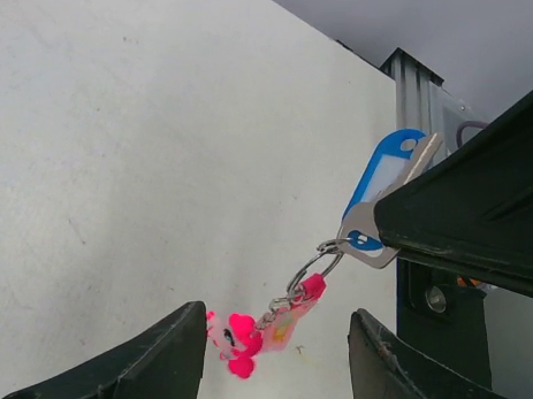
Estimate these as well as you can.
Input: Looking down from my wrist, is the blue key at <383, 176> off to my left? Answer yes or no.
Output: No.
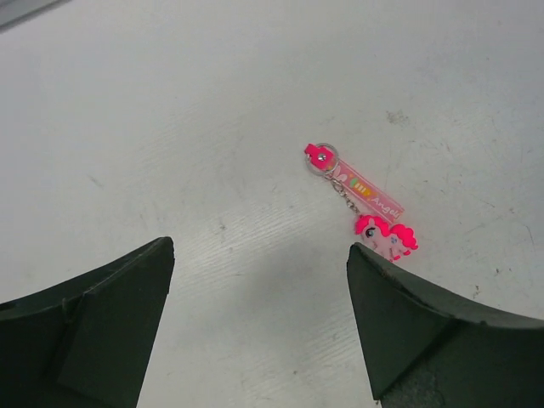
Input: Looking down from my wrist, is the pink pony charm at <388, 235> off to my left? Answer yes or no.
Output: No.
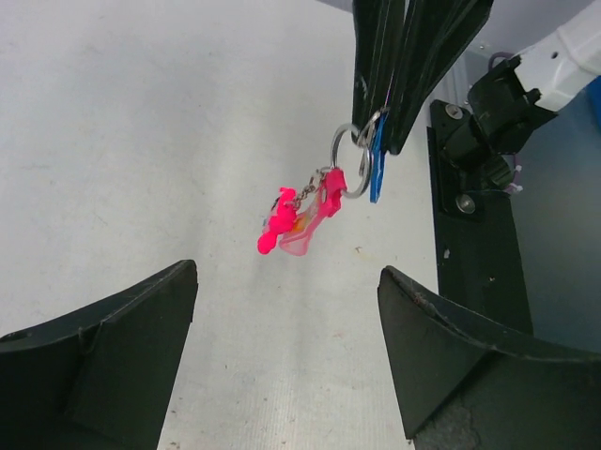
Input: Looking down from my wrist, is the blue-headed key at <377, 174> off to my left? Answer yes or no.
Output: No.
